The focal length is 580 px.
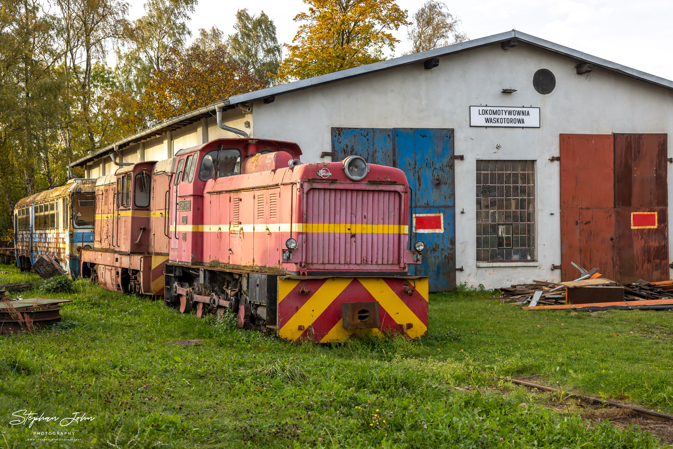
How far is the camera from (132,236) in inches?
497

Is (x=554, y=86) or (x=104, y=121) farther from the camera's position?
(x=104, y=121)

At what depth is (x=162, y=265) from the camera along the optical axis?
38.6ft

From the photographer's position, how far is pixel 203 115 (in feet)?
47.0

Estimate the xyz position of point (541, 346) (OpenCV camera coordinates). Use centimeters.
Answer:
(270, 161, 756)

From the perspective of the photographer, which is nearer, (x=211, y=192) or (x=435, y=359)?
(x=435, y=359)

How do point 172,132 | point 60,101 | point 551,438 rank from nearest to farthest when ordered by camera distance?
point 551,438
point 172,132
point 60,101

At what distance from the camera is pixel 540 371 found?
20.2 ft

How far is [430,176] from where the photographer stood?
1362 cm

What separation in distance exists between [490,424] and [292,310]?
11.9ft

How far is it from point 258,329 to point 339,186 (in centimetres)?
230

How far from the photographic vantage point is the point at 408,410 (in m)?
4.38

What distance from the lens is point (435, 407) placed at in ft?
14.5

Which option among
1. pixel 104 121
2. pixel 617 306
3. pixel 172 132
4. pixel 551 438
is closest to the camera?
pixel 551 438

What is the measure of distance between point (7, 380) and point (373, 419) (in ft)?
9.85

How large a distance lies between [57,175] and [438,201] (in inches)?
1180

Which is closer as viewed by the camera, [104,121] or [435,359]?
[435,359]

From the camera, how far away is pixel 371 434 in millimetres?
4016

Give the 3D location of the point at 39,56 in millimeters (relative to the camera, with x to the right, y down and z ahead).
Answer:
(-13756, -7758, 26625)

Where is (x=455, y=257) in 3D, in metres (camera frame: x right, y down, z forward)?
(2.84, 0.79, 13.75)

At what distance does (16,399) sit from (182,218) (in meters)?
6.02

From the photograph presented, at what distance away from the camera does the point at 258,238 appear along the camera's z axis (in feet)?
27.3

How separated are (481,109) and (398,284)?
25.3 ft
